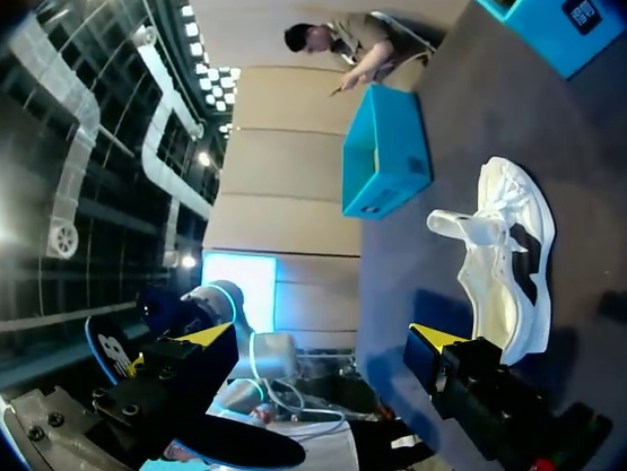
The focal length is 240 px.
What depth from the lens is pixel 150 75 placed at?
323.5cm

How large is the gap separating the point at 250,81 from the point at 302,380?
3.28 m

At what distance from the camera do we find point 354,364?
2.06 meters

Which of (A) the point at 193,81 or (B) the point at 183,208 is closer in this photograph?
(A) the point at 193,81

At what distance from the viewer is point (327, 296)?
2097 mm

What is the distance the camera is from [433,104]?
480 millimetres

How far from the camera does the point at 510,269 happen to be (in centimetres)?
19.0

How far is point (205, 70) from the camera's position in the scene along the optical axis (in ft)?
13.88

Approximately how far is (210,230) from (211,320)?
197.8 centimetres

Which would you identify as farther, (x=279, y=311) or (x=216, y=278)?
(x=279, y=311)

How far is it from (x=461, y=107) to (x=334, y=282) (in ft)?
6.13

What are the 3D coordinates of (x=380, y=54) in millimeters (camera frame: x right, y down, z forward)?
(334, -943, 939)

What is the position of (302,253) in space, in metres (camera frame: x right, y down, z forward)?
(-0.101, 0.161, 2.118)

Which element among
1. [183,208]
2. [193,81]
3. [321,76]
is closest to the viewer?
[321,76]

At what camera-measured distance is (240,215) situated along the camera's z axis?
2.25 metres

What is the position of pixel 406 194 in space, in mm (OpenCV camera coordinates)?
(250, -111, 605)

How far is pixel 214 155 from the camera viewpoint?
6.14 metres

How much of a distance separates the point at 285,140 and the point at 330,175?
65.8cm

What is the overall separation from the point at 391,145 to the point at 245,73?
8.695 feet

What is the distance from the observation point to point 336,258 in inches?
83.84

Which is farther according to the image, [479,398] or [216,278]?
[216,278]

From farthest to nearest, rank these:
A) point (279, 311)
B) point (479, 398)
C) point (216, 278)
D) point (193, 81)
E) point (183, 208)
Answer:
point (183, 208) > point (193, 81) > point (279, 311) > point (216, 278) > point (479, 398)

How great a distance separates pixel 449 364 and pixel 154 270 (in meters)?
6.80
